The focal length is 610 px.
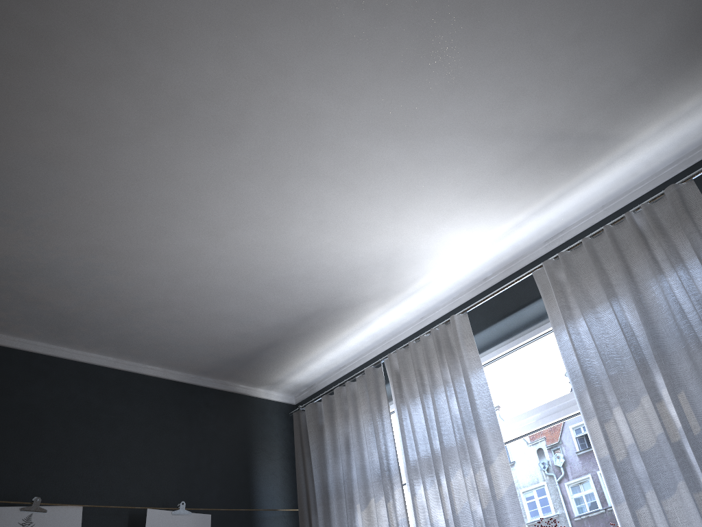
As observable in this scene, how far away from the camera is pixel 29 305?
3.20 m

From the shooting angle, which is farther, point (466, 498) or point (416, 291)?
point (416, 291)

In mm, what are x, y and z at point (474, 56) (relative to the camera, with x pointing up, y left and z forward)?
(797, -453, 2239)

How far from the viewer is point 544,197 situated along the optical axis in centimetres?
298

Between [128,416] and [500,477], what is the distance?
7.27ft

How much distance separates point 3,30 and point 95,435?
2346mm

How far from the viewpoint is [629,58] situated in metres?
2.34

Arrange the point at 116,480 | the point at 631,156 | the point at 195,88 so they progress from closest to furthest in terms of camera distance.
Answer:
the point at 195,88, the point at 631,156, the point at 116,480

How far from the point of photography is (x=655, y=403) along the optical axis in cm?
243

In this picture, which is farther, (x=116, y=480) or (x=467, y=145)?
(x=116, y=480)

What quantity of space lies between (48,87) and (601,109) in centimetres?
215

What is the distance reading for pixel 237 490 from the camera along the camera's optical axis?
3.94 m

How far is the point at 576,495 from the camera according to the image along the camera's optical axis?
301 centimetres

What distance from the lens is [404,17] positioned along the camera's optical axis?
207cm

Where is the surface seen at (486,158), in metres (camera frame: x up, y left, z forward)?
(0.51, -0.60, 2.70)

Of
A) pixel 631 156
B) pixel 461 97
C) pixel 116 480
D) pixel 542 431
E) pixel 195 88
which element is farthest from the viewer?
pixel 116 480

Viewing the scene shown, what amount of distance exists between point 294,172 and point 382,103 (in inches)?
19.8

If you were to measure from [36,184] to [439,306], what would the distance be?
7.53ft

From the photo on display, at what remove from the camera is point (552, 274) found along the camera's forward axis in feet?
9.75

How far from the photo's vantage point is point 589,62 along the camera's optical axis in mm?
2327

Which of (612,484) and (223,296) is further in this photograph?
(223,296)

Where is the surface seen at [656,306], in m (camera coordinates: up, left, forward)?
(-0.14, -1.30, 2.59)

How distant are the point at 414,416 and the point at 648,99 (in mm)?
1962
